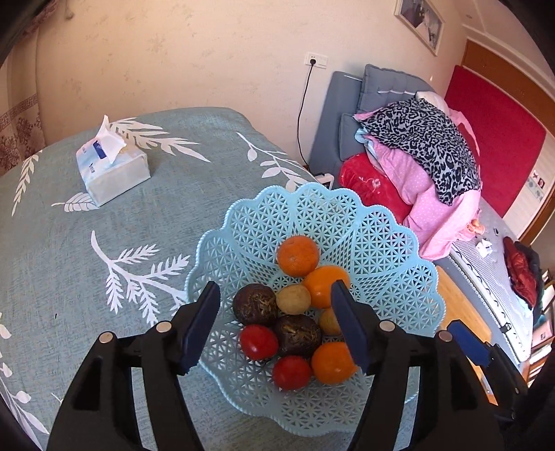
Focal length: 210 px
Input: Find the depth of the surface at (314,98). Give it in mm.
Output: It's about 1225 mm away.
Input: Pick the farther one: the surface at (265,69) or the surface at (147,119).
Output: It's the surface at (265,69).
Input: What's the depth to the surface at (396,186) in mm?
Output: The camera is 1084 mm from the surface at (396,186).
